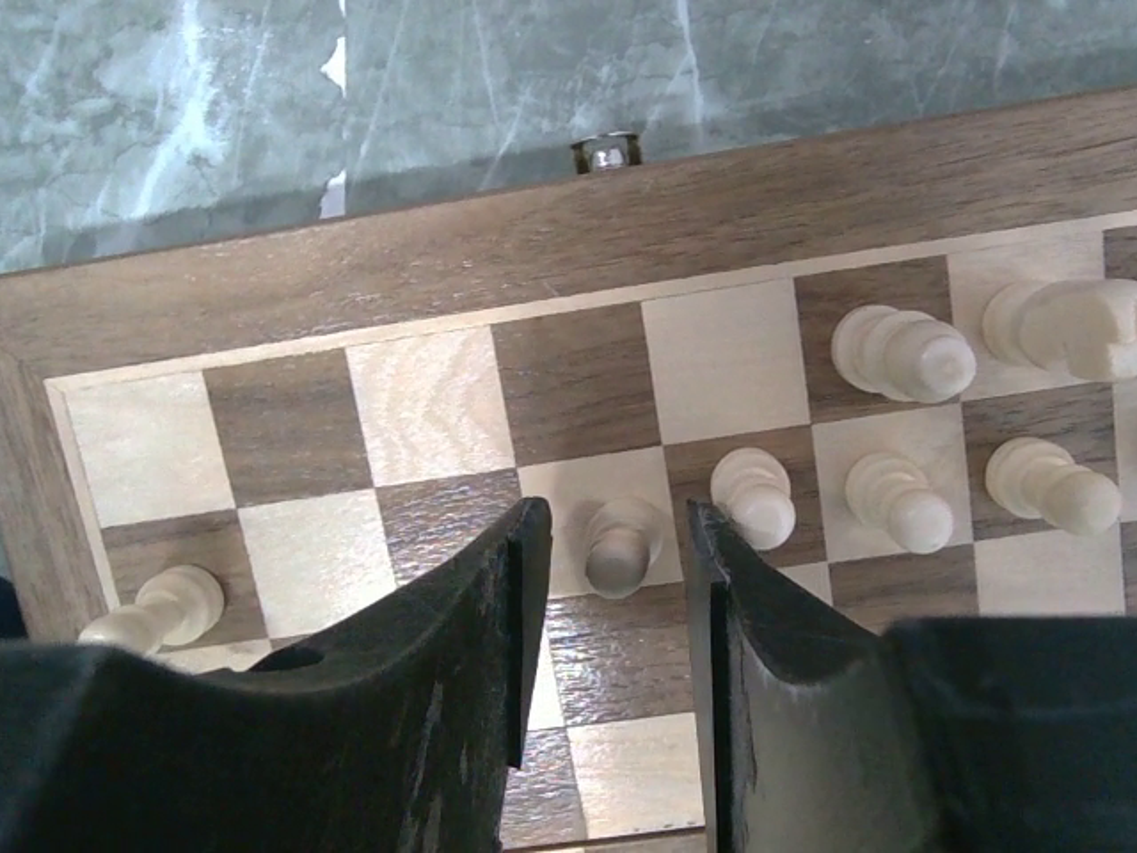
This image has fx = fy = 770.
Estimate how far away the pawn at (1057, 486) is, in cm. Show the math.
True span ≈ 2.7 cm
Endpoints: (988, 463), (1119, 507)
Apparent span = √((1119 − 988)² + (507 − 463)²) = 138 px
Depth = focal length × true span / apparent span = 770 × 2.7 / 138 = 15.1 cm
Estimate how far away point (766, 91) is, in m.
0.171
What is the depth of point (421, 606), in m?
0.093
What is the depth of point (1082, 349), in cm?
12.4
